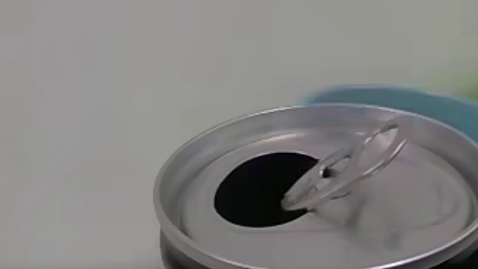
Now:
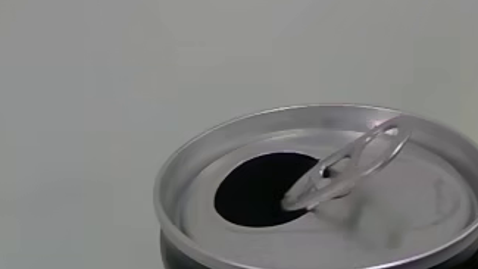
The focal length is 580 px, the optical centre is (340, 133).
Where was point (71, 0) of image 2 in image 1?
out of view
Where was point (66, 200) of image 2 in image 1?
out of view
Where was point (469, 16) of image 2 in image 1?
out of view
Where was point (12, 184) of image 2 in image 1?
out of view
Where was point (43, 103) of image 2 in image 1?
out of view
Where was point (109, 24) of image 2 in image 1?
out of view
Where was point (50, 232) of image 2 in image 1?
out of view
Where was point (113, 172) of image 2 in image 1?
out of view
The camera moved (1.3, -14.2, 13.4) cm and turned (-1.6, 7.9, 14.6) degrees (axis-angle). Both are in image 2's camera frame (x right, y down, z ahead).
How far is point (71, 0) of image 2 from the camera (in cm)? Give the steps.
In image 1: out of view, so can't triangulate
Depth ≈ 25.9 cm
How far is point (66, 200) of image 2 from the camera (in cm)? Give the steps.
In image 1: out of view, so can't triangulate
Depth ≈ 28.4 cm
